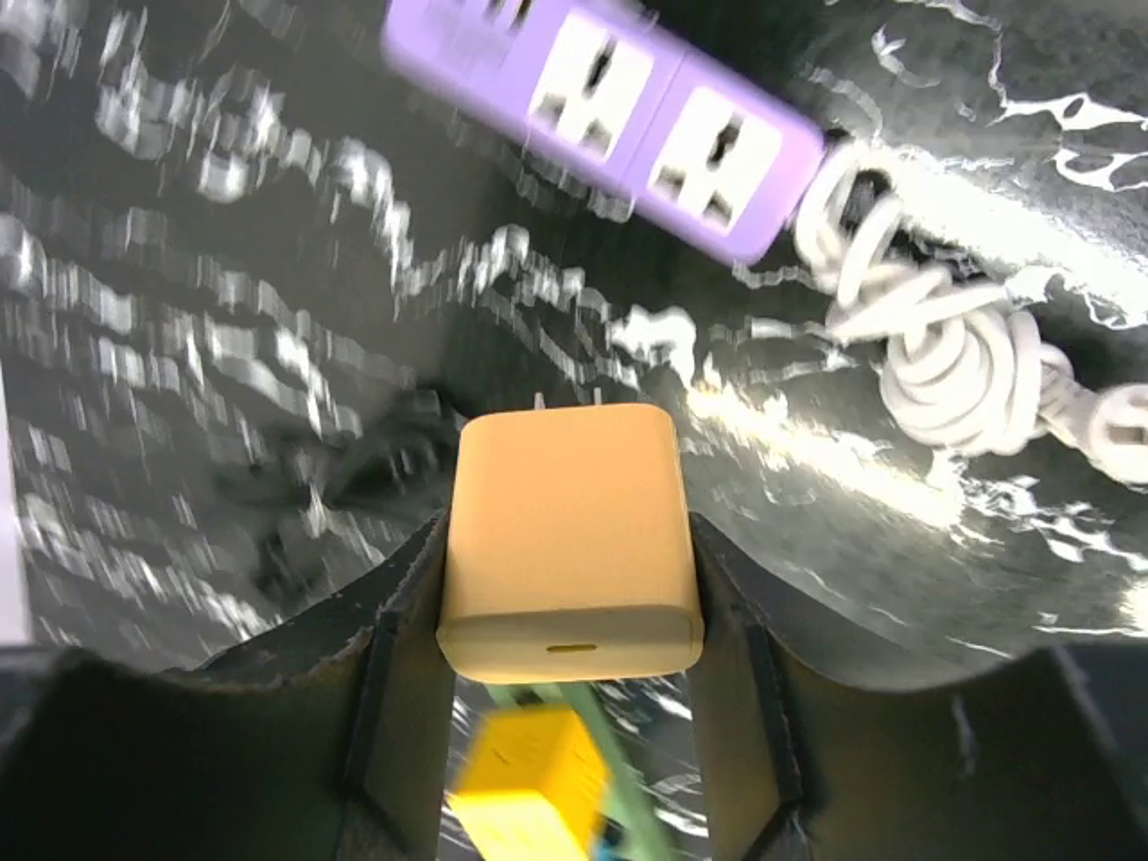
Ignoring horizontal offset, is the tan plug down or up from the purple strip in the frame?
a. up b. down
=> b
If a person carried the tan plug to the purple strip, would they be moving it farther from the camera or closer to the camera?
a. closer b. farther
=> b
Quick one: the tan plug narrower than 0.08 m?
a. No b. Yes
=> b
